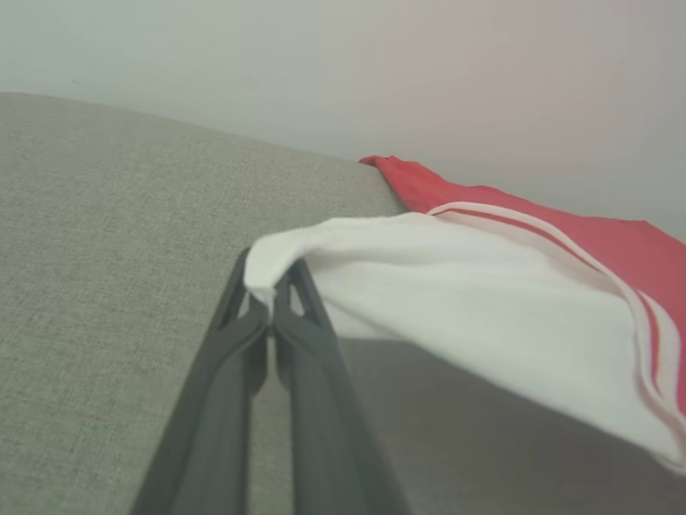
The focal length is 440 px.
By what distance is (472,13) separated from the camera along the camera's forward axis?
1.573ft

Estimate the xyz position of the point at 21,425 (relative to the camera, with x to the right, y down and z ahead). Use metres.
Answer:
(-0.125, 0.066, 0.160)

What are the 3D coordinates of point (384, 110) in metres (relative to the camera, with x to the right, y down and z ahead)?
(0.051, -0.186, 0.549)

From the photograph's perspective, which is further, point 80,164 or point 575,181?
point 575,181

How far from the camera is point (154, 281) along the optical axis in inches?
8.96

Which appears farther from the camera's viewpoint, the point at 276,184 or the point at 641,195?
the point at 641,195

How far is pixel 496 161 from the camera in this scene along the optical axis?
59.6 cm

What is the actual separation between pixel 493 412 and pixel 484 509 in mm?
47

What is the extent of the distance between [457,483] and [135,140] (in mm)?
323

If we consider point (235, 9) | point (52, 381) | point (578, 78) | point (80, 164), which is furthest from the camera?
point (578, 78)

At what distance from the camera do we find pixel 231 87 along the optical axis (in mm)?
528

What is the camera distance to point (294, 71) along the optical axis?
51.6cm

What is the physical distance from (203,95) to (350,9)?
0.686ft

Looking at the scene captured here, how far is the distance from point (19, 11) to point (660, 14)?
2.425 ft

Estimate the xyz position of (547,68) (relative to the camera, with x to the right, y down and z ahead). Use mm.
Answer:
(237, -220, 520)

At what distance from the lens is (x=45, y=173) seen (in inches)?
10.74

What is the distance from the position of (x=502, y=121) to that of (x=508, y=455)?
450mm

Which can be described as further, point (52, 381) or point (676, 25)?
point (676, 25)

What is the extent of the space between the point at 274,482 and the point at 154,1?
51.4 cm

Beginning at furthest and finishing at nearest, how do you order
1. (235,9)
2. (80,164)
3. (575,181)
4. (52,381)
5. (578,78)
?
(575,181)
(578,78)
(235,9)
(80,164)
(52,381)

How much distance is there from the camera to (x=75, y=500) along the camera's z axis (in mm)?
150

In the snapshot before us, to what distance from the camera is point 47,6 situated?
46.0cm

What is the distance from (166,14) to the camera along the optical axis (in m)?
0.472
